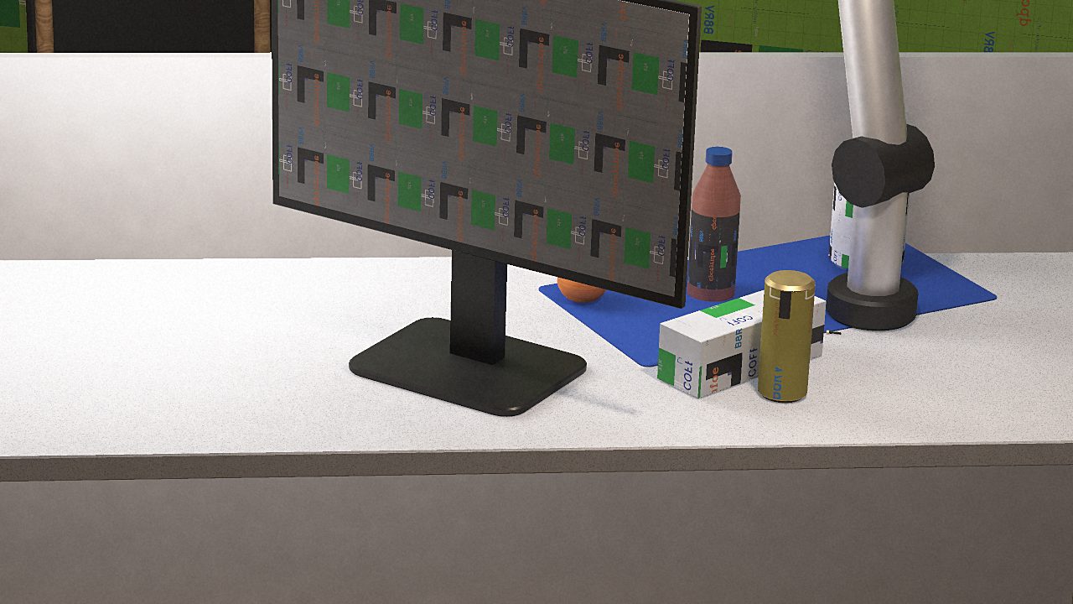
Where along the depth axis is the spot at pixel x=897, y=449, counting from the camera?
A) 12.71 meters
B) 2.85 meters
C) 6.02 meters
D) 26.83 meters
B

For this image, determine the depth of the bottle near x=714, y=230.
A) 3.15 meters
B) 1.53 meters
A

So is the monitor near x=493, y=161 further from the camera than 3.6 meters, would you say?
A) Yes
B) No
B

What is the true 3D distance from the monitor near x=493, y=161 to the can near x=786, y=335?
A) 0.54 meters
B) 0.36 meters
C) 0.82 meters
B

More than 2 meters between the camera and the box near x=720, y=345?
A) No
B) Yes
B

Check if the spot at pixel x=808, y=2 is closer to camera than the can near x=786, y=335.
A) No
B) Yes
A

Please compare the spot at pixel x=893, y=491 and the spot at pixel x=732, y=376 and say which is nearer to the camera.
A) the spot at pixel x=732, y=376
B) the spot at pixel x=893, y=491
A

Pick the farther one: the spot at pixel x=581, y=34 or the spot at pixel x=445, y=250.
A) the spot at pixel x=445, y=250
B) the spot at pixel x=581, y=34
A

